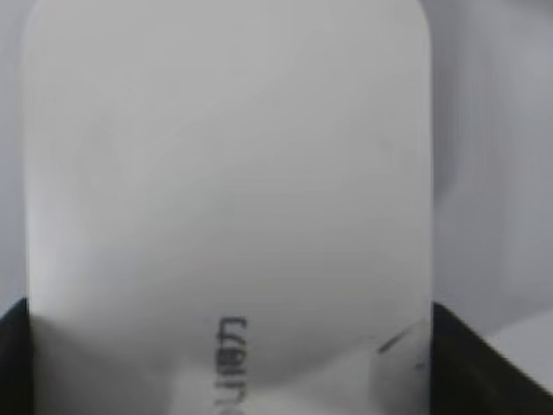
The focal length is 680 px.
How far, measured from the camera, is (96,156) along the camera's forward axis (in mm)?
101

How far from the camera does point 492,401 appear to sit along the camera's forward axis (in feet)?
0.276

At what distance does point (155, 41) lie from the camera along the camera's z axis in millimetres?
100

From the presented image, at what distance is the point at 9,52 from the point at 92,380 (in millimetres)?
63

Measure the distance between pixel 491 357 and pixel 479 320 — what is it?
0.104 ft

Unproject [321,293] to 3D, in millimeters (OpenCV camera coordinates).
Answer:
(7, 13, 101)

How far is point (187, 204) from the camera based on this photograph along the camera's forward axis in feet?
0.332

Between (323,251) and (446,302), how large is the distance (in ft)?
0.116

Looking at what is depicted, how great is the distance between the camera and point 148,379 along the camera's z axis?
10.3cm

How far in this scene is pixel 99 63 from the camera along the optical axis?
0.101 metres

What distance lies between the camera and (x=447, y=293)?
126mm

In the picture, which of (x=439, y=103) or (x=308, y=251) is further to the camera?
(x=439, y=103)

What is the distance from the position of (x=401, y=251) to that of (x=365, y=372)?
1.9 centimetres

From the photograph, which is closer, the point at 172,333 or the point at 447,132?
the point at 172,333

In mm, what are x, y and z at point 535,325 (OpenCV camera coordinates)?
(46, 21, 125)

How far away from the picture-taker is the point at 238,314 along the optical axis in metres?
0.101

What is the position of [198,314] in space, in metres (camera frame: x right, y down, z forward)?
(-0.012, 0.016, 0.101)

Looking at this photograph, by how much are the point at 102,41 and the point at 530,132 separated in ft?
0.241

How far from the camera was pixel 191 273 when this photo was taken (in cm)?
10.1

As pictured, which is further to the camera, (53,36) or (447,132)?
(447,132)
